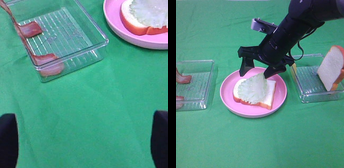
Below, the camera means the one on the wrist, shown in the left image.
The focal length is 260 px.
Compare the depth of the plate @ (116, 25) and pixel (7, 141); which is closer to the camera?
pixel (7, 141)

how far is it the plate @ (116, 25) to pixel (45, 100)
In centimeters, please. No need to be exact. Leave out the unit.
21

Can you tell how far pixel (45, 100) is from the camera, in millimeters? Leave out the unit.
427

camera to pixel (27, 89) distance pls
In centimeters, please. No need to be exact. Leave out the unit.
44

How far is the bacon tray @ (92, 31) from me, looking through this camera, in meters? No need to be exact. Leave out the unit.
0.48

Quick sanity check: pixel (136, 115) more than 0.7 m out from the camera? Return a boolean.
False

